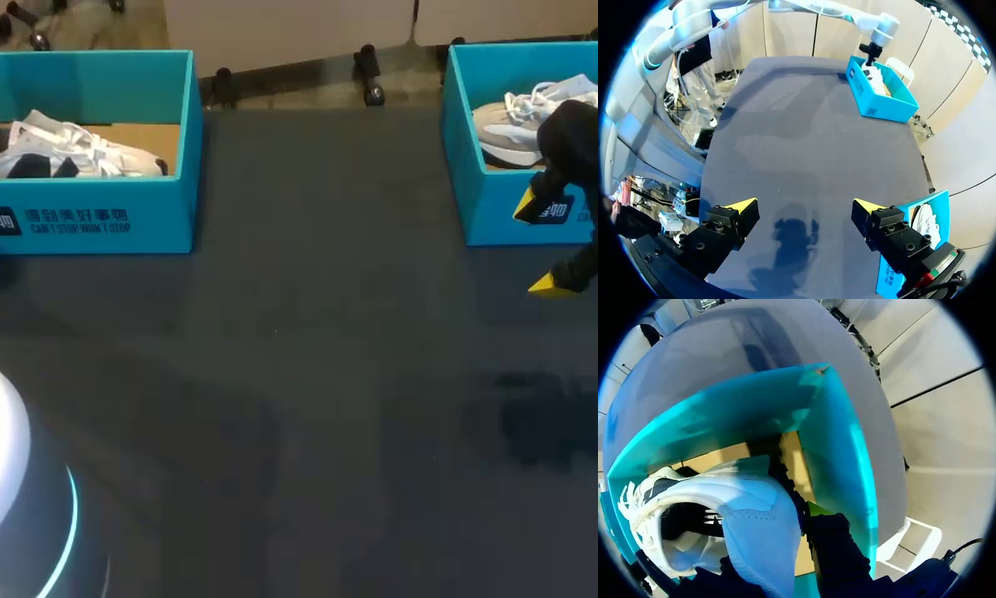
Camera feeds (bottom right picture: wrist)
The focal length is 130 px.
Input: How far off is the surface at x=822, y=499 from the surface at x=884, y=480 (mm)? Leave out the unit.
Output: 163
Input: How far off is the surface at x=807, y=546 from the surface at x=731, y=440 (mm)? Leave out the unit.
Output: 213
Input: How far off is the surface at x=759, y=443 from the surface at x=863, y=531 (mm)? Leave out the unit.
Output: 173
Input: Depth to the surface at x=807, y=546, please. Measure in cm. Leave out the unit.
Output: 19
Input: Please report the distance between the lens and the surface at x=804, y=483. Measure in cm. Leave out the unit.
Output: 20
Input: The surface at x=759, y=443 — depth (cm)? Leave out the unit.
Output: 19
